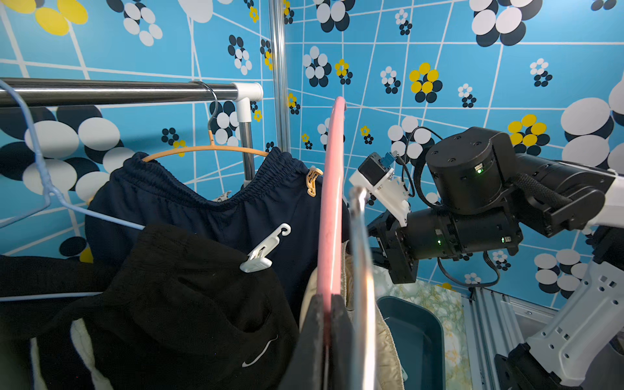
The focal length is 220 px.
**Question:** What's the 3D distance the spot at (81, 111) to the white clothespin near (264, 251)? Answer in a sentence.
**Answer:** The estimated distance from the white clothespin near (264, 251) to the spot at (81, 111) is 42 cm.

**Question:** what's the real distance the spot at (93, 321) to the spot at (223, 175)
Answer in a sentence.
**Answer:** The straight-line distance between the spot at (93, 321) and the spot at (223, 175) is 46 cm.

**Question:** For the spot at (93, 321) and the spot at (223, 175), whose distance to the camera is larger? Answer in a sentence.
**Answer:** Of the spot at (93, 321) and the spot at (223, 175), the more remote from the camera is the spot at (223, 175).

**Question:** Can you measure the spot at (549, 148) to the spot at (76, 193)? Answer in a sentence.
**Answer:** As the crow flies, the spot at (549, 148) to the spot at (76, 193) is 100 cm.

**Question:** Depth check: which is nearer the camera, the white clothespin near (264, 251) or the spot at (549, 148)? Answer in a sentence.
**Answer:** Depth-wise, of the white clothespin near (264, 251) and the spot at (549, 148), the nearer is the white clothespin near (264, 251).

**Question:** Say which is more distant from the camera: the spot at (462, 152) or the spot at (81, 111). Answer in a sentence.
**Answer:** Of the spot at (462, 152) and the spot at (81, 111), the one farther from the camera is the spot at (81, 111).

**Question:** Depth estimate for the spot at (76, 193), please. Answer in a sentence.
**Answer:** The spot at (76, 193) appears at a camera distance of 38 cm.

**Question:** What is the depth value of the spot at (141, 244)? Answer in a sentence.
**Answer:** In this image, the depth of the spot at (141, 244) is roughly 21 cm.

